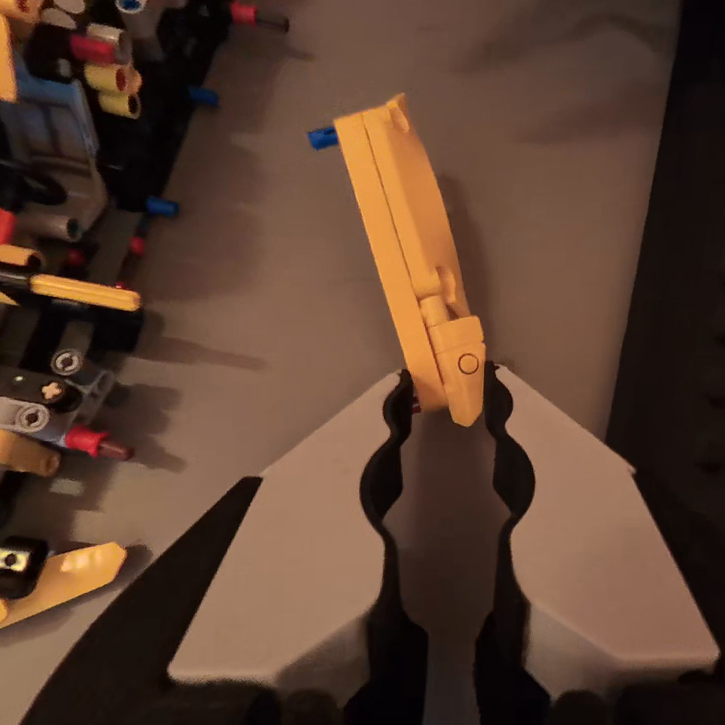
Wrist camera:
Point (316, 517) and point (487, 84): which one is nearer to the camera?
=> point (316, 517)
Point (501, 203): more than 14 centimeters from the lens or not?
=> yes
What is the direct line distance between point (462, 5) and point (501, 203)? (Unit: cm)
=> about 9.8 centimeters
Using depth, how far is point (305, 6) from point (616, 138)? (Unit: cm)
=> about 13.5 centimeters
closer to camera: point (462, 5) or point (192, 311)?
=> point (192, 311)
